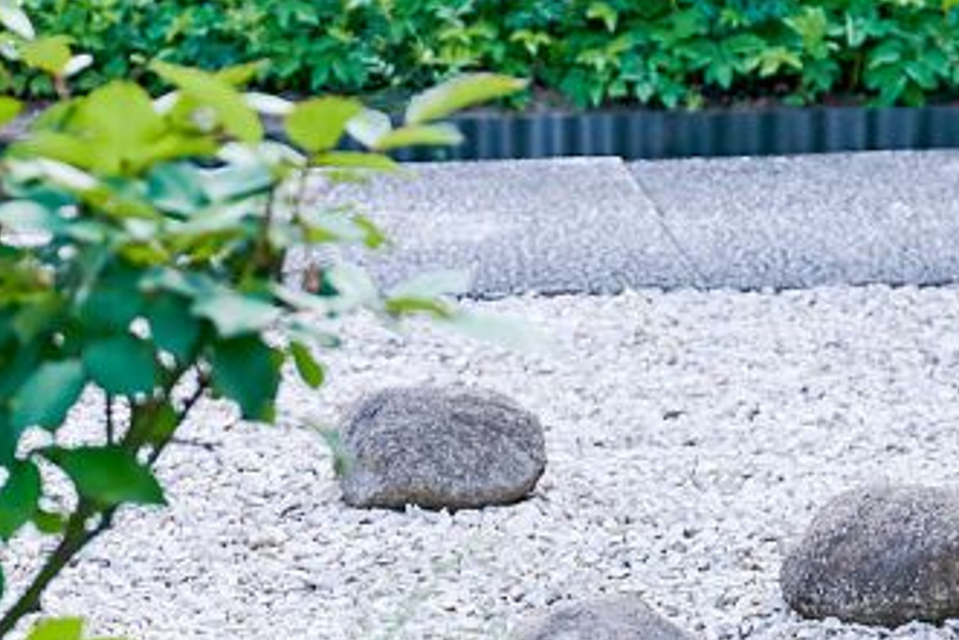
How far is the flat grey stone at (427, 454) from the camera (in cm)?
455.5
